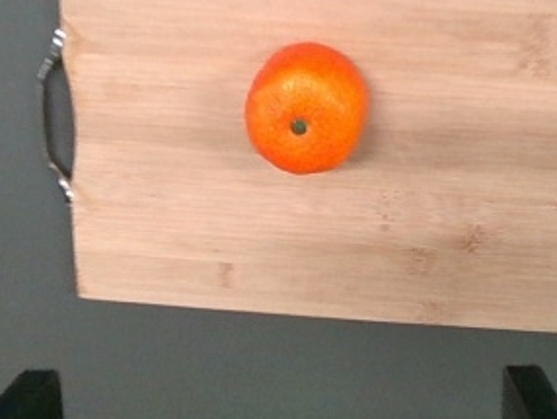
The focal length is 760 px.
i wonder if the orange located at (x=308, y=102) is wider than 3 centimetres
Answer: Yep.
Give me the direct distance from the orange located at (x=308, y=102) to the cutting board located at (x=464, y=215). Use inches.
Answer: 5.4 inches
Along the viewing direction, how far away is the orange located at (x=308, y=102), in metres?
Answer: Approximately 0.388 metres.
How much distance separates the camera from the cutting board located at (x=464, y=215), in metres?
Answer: Depth: 0.464 metres.
